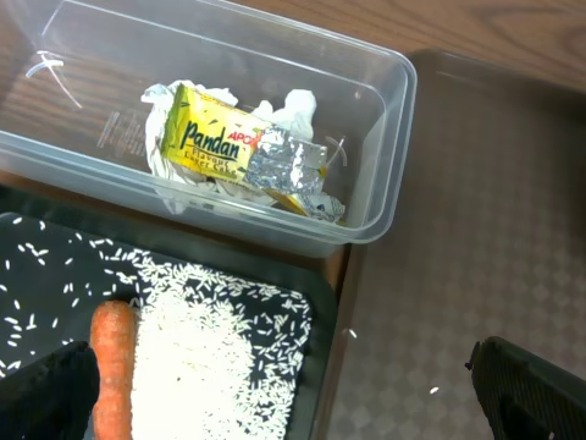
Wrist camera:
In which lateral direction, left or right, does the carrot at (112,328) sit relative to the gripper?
left
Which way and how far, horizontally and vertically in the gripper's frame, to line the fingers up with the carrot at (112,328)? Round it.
left by 11 centimetres, down by 10 centimetres
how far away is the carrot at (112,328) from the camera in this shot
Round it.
approx. 25 centimetres
